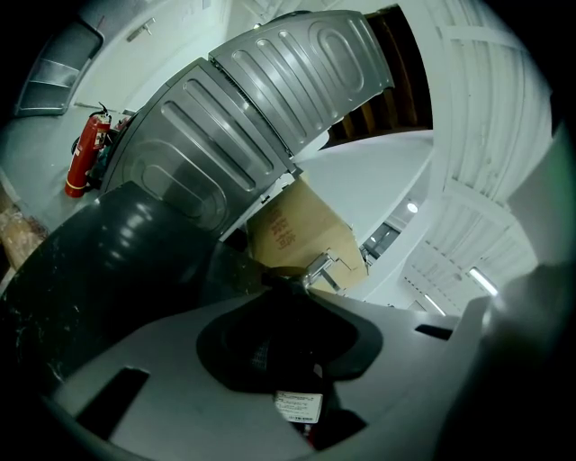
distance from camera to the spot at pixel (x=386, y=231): 4.00 metres
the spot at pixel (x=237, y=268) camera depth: 0.25 metres
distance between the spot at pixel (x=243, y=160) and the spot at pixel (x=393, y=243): 1.89 metres
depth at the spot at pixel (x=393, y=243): 1.45 metres
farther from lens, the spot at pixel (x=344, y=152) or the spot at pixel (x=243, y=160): the spot at pixel (x=344, y=152)
